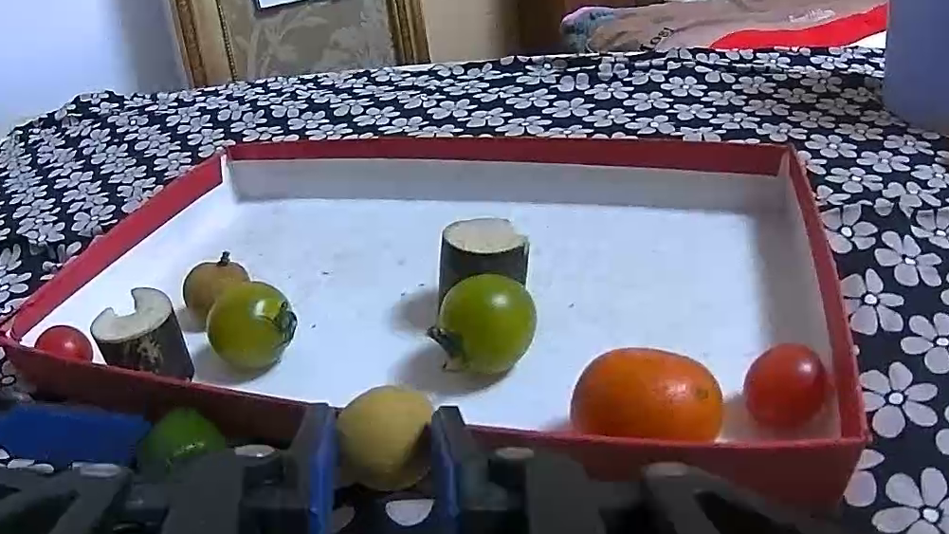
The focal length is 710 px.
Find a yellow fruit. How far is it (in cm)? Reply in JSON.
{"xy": [385, 435], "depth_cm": 13.9}
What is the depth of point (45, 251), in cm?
42.4
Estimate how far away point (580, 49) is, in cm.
117.5
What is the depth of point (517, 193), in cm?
35.9
